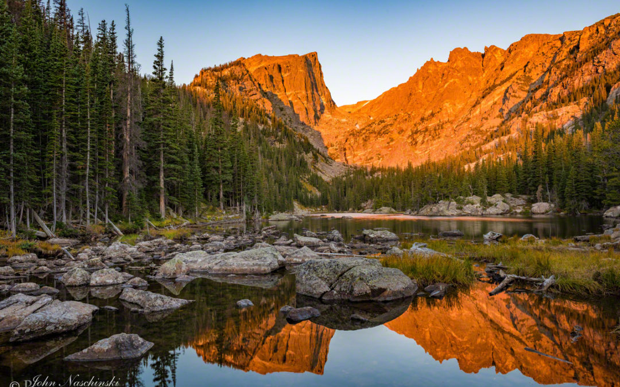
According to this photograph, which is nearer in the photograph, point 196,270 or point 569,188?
point 196,270

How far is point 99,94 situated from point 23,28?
9866 mm

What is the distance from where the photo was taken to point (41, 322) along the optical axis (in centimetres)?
796

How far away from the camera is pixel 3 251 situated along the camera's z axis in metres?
19.6

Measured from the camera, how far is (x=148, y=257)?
21.6 meters

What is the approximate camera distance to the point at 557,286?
37.4ft

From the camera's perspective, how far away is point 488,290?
12.0m

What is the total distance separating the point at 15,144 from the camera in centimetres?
2364

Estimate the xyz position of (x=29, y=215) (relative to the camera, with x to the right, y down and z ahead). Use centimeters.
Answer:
(-2518, 201, 2650)

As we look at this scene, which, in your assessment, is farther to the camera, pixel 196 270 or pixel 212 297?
pixel 196 270

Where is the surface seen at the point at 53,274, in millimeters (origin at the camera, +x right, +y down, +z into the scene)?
(-13697, 4325, 15773)

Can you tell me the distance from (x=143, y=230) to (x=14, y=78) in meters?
16.3

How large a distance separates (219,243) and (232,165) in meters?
40.3

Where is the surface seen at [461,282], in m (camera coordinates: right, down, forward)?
(6.58, 3.88, 12.80)

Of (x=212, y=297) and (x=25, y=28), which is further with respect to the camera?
(x=25, y=28)

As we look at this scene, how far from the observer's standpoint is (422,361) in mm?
7004

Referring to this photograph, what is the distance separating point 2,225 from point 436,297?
1296 inches

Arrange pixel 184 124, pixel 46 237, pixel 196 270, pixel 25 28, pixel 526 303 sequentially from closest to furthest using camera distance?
pixel 526 303 < pixel 196 270 < pixel 46 237 < pixel 25 28 < pixel 184 124

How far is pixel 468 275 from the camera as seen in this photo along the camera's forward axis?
13.4 meters

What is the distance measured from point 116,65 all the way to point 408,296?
41.4 metres

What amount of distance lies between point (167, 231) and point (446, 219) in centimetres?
5854

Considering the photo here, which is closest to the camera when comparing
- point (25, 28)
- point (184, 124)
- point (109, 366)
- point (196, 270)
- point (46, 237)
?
point (109, 366)

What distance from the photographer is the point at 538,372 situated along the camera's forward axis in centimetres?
623
